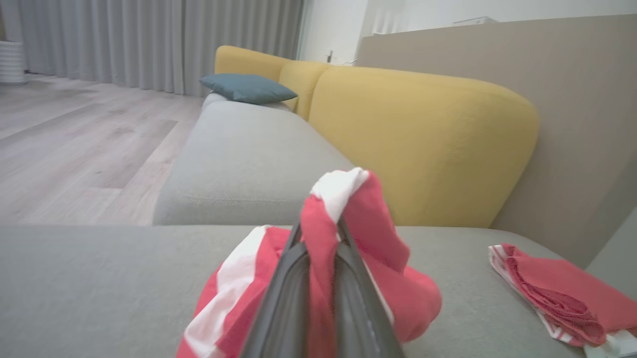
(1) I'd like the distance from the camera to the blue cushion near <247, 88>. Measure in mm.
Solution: Maybe 1459 mm.
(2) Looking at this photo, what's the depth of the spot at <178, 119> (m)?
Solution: Estimated at 2.094 m.
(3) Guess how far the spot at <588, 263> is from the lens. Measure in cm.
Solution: I'd say 61.4 cm.
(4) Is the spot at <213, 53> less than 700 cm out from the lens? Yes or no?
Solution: yes
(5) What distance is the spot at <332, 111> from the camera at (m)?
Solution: Approximately 1.188 m.
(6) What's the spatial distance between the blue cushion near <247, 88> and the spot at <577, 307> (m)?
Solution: Roughly 1.590 m.
